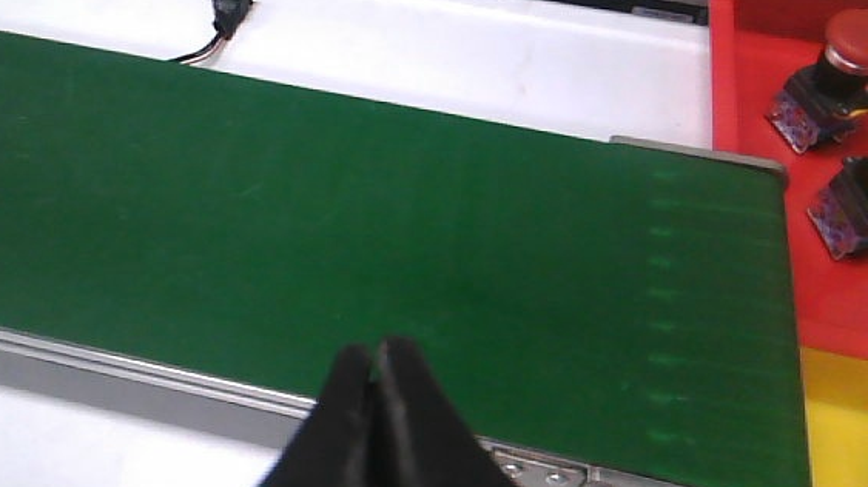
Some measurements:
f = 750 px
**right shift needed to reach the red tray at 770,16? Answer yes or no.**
Yes

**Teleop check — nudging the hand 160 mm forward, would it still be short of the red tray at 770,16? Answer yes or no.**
Yes

